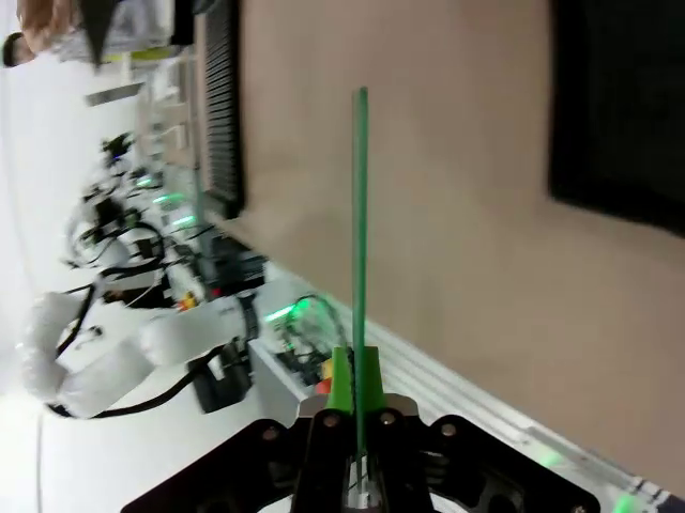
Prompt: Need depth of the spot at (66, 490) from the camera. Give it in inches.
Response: 85.0 in

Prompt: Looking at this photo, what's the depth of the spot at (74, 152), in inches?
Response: 141.9 in

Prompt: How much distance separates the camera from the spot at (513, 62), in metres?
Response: 0.235 m

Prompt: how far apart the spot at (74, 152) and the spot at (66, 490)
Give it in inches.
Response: 141.8 in

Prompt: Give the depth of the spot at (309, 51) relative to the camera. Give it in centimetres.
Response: 44.4 cm

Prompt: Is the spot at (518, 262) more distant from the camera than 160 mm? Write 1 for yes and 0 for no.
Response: 1

